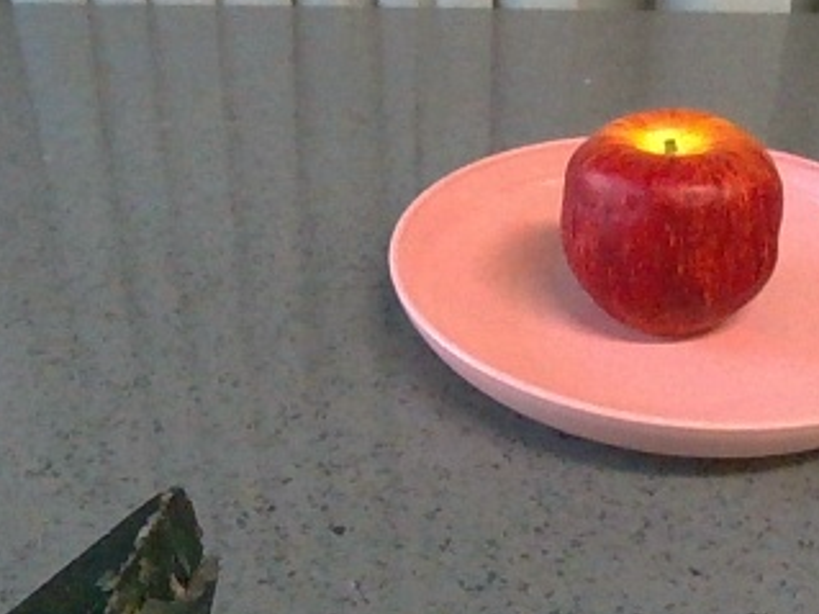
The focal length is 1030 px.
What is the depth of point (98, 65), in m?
0.614
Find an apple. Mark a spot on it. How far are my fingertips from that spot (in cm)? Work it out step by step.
Where the fingertips would meet: at (610, 503), depth ≈ 10.2 cm
Apple: at (671, 193), depth ≈ 30.2 cm
Forward = object depth - fingertip depth = 30.2 - 10.2 = 20.0 cm
Right of the fingertips ≈ 3.5 cm
Down from the fingertips ≈ -4.9 cm
Total distance = sqrt(forward^2 + right^2 + down^2) = sqrt(20.0^2 + 3.5^2 + (-4.9)^2) = 20.9 cm
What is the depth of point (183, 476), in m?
0.283
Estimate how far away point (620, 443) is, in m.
0.279
